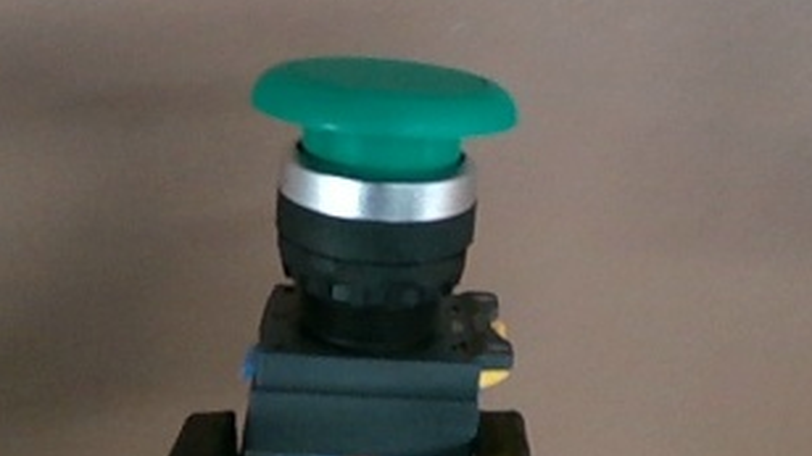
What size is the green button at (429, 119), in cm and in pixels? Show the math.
Physical size: about 3.3 cm
Opposite edges: (280, 119), (515, 119)
Size in the image = 515 - 280 = 235 px
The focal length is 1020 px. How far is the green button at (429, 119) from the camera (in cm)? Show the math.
Depth = focal length * physical size / size in the image = 1020 * 3.3 / 235 = 14.3 cm
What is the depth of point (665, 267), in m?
0.31
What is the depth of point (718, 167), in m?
0.30
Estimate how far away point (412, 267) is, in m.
0.14
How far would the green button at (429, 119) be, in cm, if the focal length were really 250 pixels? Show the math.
Depth = focal length * physical size / size in the image = 250 * 3.3 / 235 = 3.5 cm
